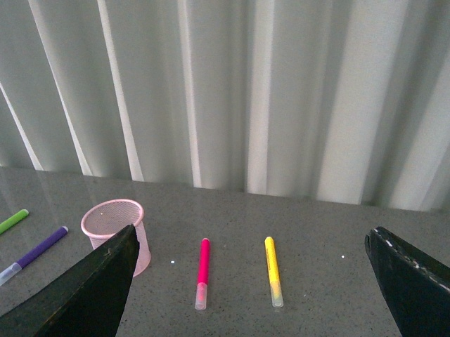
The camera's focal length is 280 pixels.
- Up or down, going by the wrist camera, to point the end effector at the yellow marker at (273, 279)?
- Down
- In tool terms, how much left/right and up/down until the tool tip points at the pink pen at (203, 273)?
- Left 4.3 centimeters and down 28.8 centimeters
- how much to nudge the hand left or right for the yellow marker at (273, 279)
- Right 6.5 centimeters
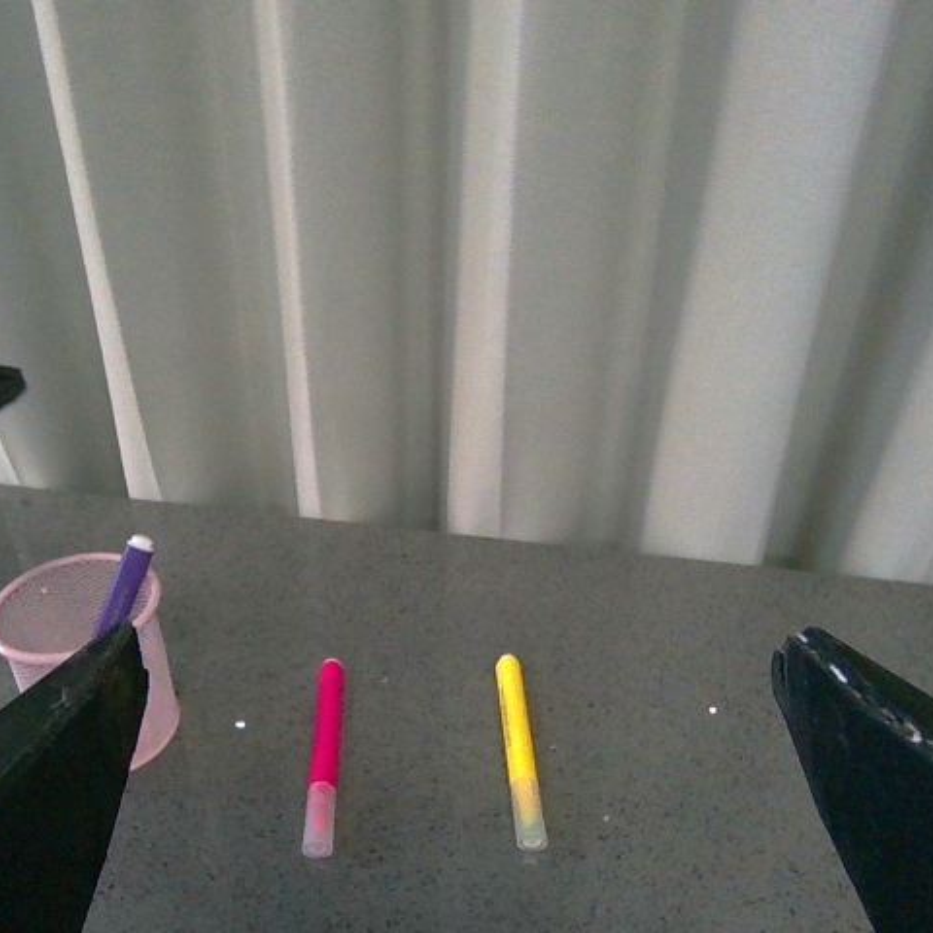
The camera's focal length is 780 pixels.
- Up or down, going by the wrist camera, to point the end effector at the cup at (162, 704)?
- Down
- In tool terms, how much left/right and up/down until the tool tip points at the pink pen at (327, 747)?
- Left 4.2 centimeters and down 28.6 centimeters
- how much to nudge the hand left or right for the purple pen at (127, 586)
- Left 14.1 centimeters
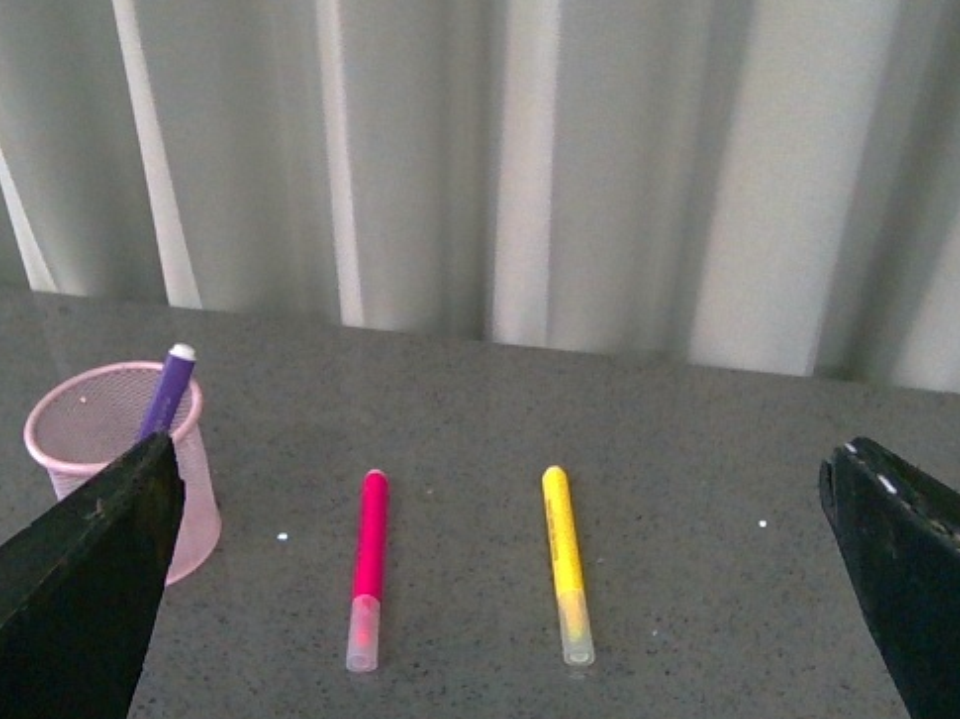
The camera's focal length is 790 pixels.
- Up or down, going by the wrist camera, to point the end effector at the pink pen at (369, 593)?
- Down
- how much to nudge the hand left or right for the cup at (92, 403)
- Left 19.6 centimeters
